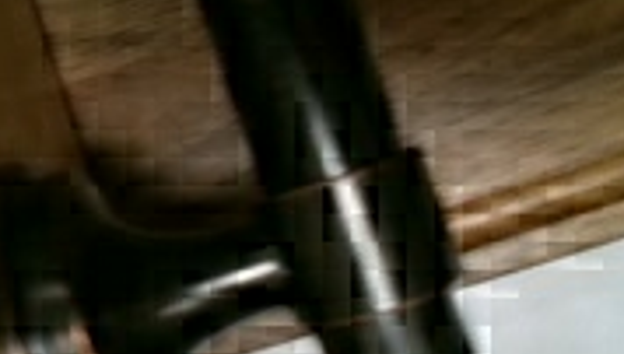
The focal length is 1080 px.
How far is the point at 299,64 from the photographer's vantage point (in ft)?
0.469

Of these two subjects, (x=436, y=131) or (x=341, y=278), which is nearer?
(x=341, y=278)

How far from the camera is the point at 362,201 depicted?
0.146m

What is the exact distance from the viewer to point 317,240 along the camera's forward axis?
0.485 ft

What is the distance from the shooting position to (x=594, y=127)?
0.727 ft

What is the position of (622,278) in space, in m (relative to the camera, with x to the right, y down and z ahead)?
(0.065, 0.021, 0.237)

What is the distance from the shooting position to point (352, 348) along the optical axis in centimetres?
15.1

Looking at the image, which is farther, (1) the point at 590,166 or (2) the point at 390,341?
(1) the point at 590,166

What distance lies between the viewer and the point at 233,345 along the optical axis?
23.2 centimetres

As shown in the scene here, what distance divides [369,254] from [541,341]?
103mm

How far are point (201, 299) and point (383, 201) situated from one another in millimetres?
30

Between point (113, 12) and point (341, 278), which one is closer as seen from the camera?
point (341, 278)

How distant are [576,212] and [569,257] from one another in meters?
0.017

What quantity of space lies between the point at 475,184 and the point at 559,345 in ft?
0.139

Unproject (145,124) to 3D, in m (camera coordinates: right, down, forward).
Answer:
(-0.035, -0.011, 0.223)

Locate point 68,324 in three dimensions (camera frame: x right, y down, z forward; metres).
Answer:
(-0.033, 0.020, 0.147)

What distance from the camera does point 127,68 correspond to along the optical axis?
22.2cm

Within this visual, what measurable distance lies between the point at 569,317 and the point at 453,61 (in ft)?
0.201

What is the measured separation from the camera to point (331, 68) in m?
0.144

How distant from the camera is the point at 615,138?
0.222 m
